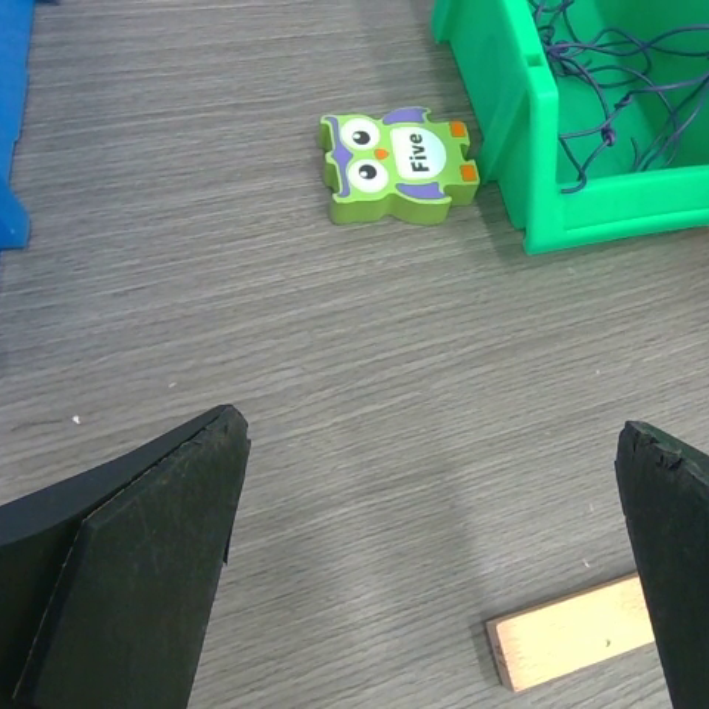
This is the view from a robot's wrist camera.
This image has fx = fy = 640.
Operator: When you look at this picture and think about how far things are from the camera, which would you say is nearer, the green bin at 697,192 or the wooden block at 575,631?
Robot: the wooden block
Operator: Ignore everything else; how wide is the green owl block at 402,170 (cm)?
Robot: about 6.9cm
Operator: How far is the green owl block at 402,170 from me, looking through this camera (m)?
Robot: about 0.290m
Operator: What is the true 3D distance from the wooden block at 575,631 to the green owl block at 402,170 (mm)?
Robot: about 206mm
